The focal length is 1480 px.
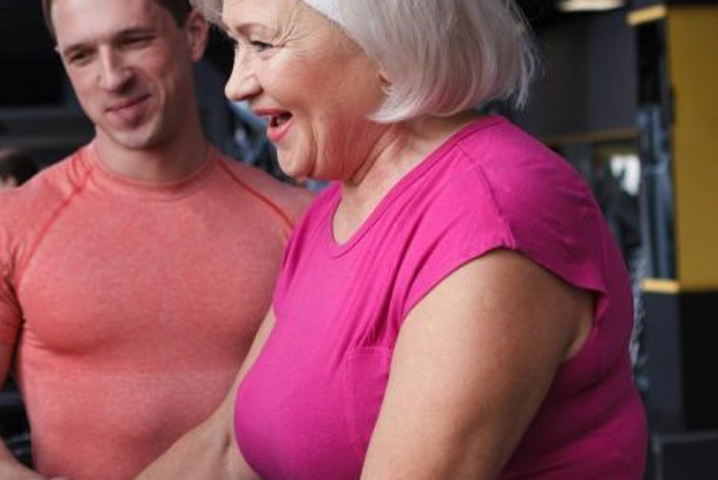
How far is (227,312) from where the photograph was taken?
1899 mm

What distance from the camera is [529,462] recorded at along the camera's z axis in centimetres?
119

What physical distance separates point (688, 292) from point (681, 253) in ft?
0.73

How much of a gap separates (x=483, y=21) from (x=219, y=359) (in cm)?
79

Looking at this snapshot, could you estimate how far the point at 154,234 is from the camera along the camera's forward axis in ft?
6.34

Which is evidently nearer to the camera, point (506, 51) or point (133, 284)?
point (506, 51)

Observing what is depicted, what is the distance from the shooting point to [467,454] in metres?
1.04

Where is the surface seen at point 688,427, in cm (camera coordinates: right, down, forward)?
(178, 102, 828)

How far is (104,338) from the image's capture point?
1.90 metres

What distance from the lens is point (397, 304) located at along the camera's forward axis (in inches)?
45.2

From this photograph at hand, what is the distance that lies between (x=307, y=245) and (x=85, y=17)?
61 centimetres

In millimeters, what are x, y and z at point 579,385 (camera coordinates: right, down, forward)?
(170, 113, 1169)

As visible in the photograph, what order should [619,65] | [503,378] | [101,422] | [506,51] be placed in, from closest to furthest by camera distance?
[503,378], [506,51], [101,422], [619,65]

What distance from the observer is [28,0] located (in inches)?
628

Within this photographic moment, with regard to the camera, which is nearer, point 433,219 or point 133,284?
point 433,219

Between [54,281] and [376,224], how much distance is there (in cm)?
80

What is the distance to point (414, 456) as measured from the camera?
103 centimetres

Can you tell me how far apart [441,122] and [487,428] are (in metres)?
0.32

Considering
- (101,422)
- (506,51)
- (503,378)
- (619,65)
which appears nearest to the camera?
(503,378)

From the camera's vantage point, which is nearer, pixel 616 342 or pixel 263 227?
pixel 616 342

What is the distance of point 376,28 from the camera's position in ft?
3.85

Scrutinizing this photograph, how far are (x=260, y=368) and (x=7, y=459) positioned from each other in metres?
0.66

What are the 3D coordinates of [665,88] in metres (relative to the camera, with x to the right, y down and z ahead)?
(1.69, -0.84, 8.43)
